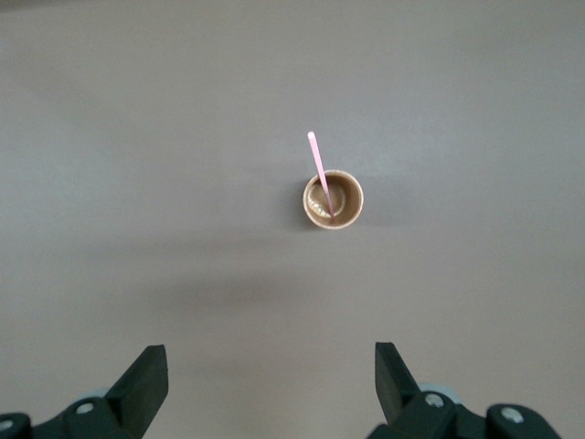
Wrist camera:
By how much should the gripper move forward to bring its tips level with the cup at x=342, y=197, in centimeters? About 43.4 centimeters, forward only.
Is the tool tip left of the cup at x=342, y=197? yep
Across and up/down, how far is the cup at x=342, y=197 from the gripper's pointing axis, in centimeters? Go 9.4 centimeters right and 4.9 centimeters up.
